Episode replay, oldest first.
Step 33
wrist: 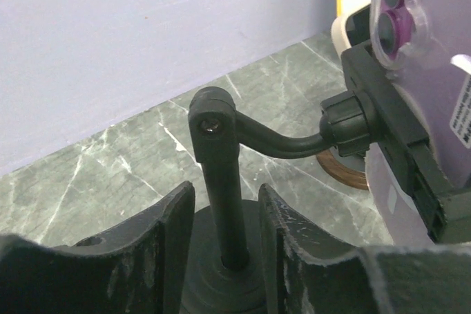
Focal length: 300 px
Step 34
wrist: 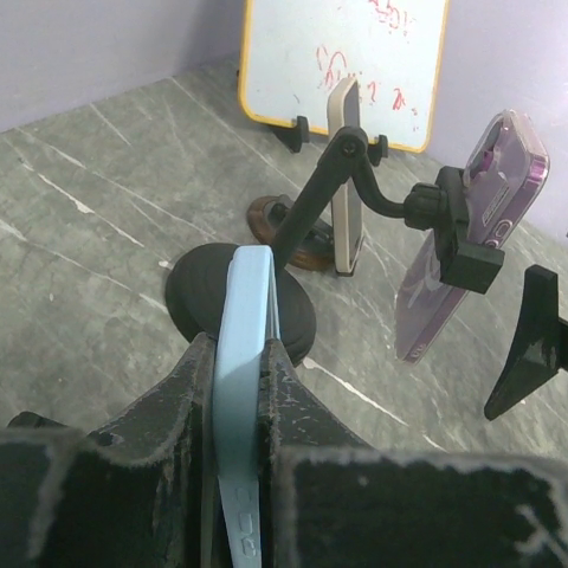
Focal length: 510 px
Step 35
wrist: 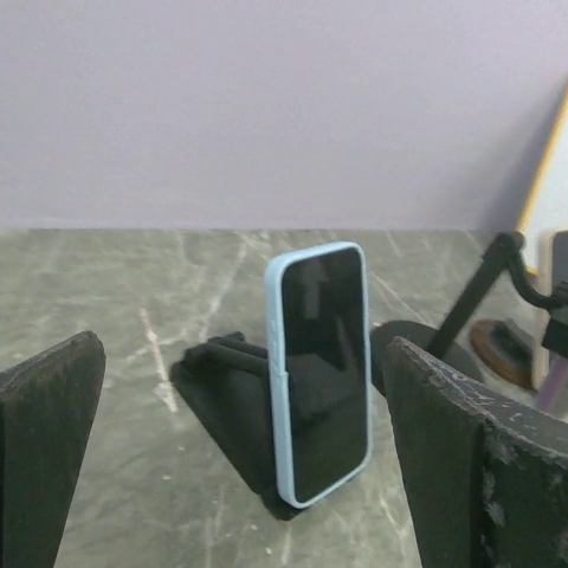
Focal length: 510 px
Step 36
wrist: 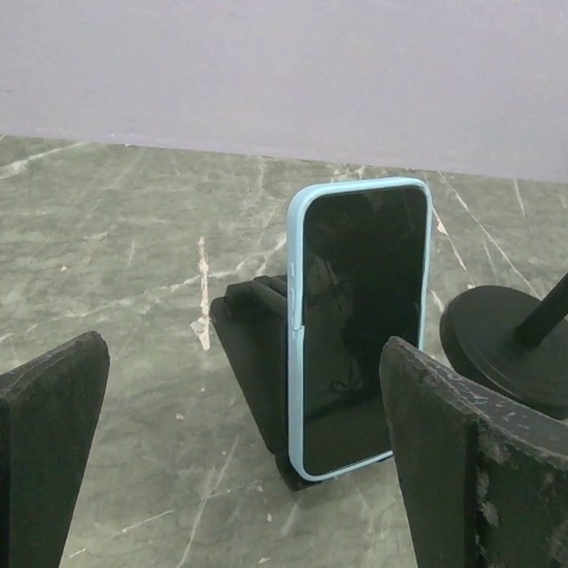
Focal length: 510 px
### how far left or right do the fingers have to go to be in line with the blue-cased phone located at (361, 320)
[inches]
right: 2.1 inches

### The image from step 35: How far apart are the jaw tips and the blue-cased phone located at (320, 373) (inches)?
around 6.1 inches

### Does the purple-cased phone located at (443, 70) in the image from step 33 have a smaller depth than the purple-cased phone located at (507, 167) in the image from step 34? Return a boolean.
true

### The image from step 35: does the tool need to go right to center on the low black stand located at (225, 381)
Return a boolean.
false

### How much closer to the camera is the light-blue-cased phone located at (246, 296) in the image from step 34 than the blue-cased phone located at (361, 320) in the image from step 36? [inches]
3.9 inches

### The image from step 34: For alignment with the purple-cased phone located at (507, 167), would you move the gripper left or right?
right

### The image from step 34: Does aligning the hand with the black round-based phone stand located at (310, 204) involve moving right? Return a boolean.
true

